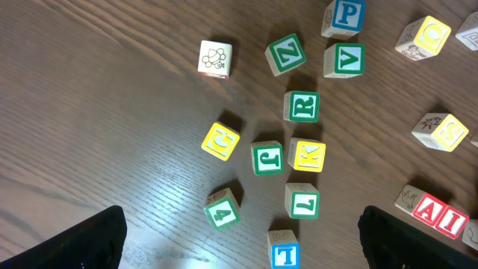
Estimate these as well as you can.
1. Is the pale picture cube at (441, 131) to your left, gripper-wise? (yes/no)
No.
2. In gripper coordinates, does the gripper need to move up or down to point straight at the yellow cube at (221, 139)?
down
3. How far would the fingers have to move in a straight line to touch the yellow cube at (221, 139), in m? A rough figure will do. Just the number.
0.15
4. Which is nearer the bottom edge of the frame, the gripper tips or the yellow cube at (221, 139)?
The gripper tips.
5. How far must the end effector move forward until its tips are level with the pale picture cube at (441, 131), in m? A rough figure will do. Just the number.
0.16
